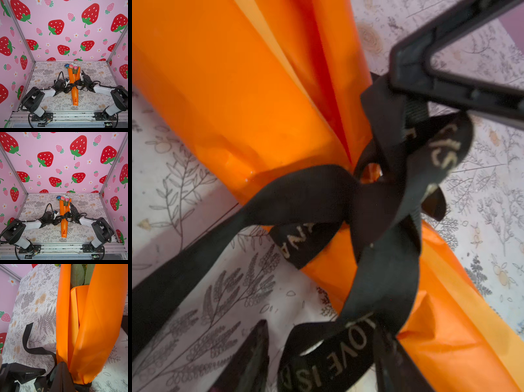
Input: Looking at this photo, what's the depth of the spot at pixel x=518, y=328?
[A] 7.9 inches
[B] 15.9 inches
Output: [A] 7.9 inches
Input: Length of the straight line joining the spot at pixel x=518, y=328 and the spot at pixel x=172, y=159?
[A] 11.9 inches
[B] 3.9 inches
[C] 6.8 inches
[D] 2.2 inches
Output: [A] 11.9 inches
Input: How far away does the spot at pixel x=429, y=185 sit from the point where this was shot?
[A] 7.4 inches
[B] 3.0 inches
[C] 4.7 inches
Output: [B] 3.0 inches
